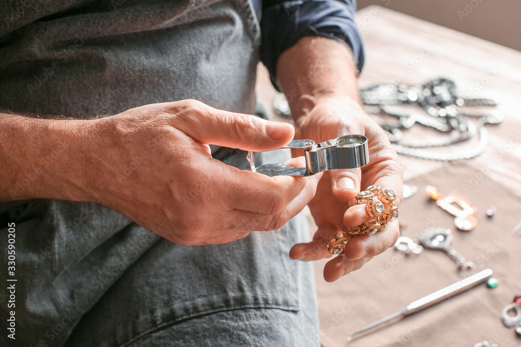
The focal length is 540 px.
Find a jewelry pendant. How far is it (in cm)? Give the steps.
Position in the image: (455, 208)
Endpoints: (427, 185), (476, 225)
Size in the image = √((476 − 427)² + (225 − 185)²) = 63 px
Real size ≈ 5.7 cm
Distance from the camera = focal length × real size ÷ size in the image = 540 × 5.7 ÷ 63 = 48.9 cm
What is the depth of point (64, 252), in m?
0.339
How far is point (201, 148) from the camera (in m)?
0.301
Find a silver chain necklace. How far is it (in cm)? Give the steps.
Position in the image: (432, 117)
Endpoints: (361, 98), (487, 132)
Size in the image = √((487 − 361)² + (132 − 98)²) = 131 px
Real size ≈ 14.6 cm
Distance from the camera = focal length × real size ÷ size in the image = 540 × 14.6 ÷ 131 = 60.2 cm
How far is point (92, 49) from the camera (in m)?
0.344
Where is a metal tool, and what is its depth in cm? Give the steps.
Position in the image: (431, 299)
Endpoints: (347, 338), (491, 271)
Size in the image = √((491 − 347)² + (338 − 271)²) = 159 px
Real size ≈ 12.4 cm
Distance from the camera = focal length × real size ÷ size in the image = 540 × 12.4 ÷ 159 = 42.1 cm
